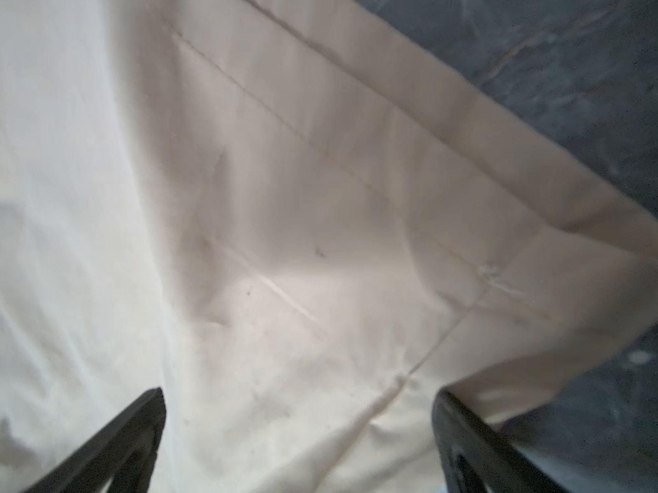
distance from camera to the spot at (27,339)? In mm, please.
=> About 203 millimeters from the camera.
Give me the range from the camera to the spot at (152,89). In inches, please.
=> Maybe 4.5 inches.
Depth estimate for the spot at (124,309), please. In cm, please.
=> Its depth is about 14.9 centimeters.
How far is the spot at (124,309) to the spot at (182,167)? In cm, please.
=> Roughly 9.2 centimeters.
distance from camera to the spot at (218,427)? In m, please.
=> Its depth is about 0.139 meters.
